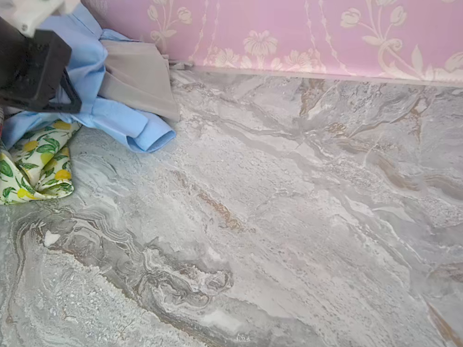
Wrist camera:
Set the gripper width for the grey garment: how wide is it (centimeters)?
9.5

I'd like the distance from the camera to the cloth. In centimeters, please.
41.1

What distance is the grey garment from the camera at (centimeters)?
46.0

